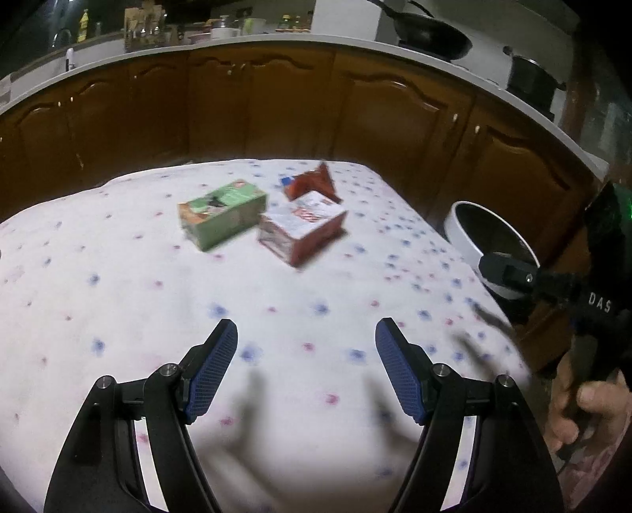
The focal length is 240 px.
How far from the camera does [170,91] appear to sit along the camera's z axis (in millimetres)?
915

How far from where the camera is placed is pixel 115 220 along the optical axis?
23.0 cm

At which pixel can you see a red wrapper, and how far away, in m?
(312,184), 0.277 m

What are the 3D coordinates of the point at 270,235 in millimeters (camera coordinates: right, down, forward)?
(-35, -22, 231)

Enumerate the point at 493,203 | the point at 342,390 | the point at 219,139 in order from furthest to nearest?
the point at 219,139
the point at 493,203
the point at 342,390

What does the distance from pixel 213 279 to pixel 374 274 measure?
0.155 metres

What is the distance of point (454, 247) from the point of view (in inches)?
11.72

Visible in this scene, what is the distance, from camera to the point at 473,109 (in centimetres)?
46.1

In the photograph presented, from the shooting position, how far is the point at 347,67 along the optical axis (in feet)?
1.968

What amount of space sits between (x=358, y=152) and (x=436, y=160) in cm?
26.8

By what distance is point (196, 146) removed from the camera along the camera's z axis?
1.218 metres

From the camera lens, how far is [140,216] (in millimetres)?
243

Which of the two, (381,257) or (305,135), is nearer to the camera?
(381,257)

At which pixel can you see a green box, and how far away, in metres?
[223,215], 0.226 metres

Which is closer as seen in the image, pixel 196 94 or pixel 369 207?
pixel 369 207

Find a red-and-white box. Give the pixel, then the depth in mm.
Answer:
[302,231], 222 mm

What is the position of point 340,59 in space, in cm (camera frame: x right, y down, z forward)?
(11.0, -64.6, 59.2)

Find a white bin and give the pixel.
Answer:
(466,225)

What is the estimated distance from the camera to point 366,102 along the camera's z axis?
0.645 metres

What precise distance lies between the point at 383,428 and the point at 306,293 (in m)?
0.129

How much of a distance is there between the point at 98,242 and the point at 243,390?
23.1 cm
